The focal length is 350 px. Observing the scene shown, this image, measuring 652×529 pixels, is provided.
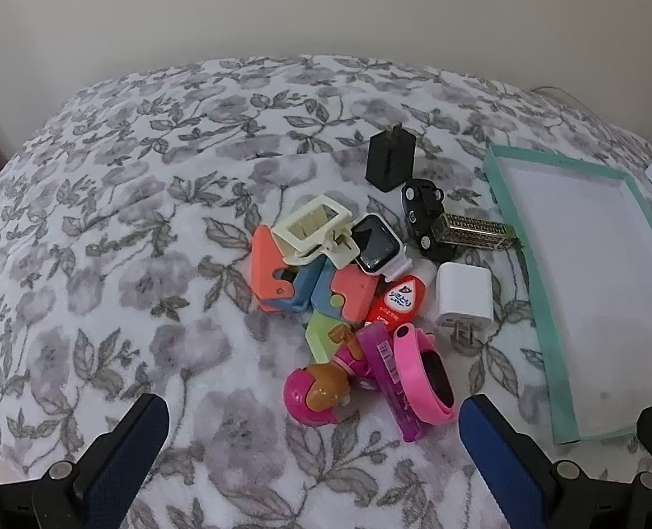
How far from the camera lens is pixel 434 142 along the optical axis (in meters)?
0.369

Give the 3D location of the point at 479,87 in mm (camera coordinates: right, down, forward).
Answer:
(243, -286, 457)

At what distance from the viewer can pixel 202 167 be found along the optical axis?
35.3cm

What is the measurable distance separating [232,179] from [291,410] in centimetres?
24.1

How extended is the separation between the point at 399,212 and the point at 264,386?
191mm

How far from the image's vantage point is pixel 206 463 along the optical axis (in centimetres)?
19.1

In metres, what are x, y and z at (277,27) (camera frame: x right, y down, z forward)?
(-0.080, -0.431, 0.510)

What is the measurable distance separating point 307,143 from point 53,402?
0.364 metres

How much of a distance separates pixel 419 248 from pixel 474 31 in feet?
1.489

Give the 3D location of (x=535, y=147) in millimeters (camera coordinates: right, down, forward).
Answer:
(269, -156, 366)

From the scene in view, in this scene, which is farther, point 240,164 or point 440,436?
point 240,164

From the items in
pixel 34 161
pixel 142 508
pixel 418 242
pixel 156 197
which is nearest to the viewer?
pixel 142 508

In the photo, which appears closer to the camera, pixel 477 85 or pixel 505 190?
pixel 505 190

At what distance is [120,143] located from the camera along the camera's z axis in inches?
16.37

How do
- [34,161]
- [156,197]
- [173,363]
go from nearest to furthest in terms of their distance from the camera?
[173,363]
[156,197]
[34,161]

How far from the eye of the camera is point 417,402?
181mm

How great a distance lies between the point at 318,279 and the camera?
25.6cm

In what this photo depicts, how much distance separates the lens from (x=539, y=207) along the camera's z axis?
30.9 centimetres

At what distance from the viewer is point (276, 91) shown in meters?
0.451

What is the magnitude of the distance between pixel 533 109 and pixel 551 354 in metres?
0.410

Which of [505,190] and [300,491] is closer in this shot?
[300,491]

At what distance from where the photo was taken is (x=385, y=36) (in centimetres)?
49.1

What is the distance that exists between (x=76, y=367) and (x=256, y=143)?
0.291 meters
